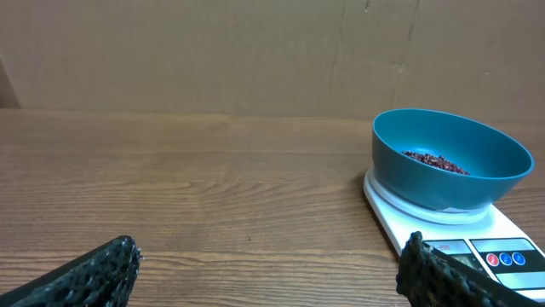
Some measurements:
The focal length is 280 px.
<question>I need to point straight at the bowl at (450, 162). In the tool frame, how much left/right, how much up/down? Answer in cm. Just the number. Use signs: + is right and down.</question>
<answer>(24.9, 10.7)</answer>
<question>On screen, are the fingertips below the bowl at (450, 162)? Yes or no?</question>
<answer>yes</answer>
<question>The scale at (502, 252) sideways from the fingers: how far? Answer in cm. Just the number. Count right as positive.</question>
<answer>23.9</answer>
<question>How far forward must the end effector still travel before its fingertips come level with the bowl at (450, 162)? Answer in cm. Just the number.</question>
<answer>27.1</answer>
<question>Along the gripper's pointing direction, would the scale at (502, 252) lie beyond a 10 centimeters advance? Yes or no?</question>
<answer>yes</answer>
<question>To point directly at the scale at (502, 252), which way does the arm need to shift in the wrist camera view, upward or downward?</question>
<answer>down</answer>
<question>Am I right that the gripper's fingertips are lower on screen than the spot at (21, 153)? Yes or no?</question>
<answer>yes</answer>
